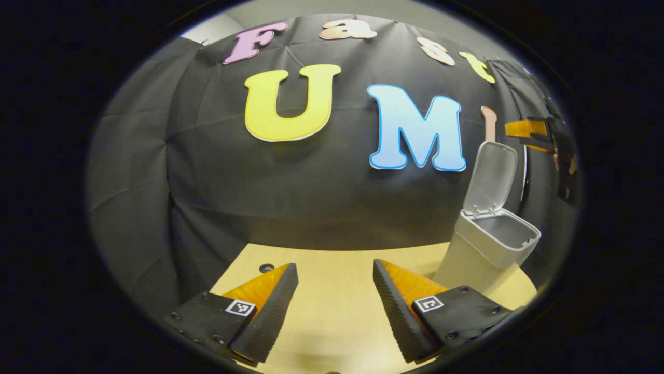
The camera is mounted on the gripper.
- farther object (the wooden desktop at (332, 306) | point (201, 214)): Point (201, 214)
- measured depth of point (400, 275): 4.1 in
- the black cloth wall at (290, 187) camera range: 21.3 in
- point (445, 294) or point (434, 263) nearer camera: Point (445, 294)
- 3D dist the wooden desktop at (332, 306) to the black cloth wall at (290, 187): 17.4 in
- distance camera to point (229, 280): 16.3 in
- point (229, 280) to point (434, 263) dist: 30.0 in
